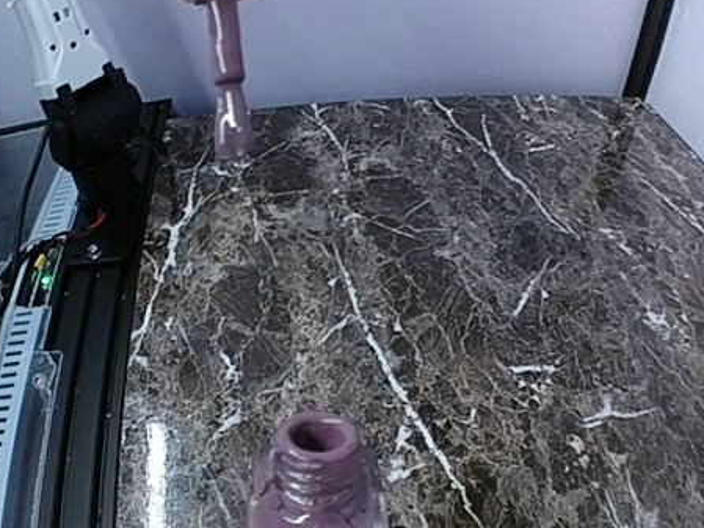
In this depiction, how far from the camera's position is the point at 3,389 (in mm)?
365

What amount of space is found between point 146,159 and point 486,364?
0.424 meters

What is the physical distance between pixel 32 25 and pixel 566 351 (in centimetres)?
51.8

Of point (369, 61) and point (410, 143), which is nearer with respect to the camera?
point (410, 143)

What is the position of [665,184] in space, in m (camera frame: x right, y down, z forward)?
(0.389, -0.100, 0.585)

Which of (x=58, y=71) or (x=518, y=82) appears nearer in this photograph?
(x=58, y=71)

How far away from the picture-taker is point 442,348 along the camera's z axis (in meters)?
0.416

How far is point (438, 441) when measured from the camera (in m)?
0.361

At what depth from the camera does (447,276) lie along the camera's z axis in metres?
0.469

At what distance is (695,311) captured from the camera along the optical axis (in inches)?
17.57

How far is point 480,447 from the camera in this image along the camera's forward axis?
358mm

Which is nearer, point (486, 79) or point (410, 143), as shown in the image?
point (410, 143)

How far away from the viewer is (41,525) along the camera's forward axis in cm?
29.5

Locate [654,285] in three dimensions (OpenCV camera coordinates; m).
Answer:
(0.295, 0.019, 0.468)

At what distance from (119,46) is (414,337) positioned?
1.731ft

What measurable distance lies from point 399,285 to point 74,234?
1.042 ft

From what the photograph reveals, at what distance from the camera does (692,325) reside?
0.435 meters

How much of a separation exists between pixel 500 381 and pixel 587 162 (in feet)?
1.124

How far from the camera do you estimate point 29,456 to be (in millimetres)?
329

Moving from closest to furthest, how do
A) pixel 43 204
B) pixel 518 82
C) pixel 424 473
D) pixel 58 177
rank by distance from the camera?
1. pixel 424 473
2. pixel 43 204
3. pixel 58 177
4. pixel 518 82

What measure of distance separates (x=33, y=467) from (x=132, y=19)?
537 mm

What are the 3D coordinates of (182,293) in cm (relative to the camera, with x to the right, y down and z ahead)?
(-14.6, 2.5, 44.8)

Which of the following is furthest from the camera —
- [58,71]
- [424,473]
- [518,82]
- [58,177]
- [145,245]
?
[518,82]
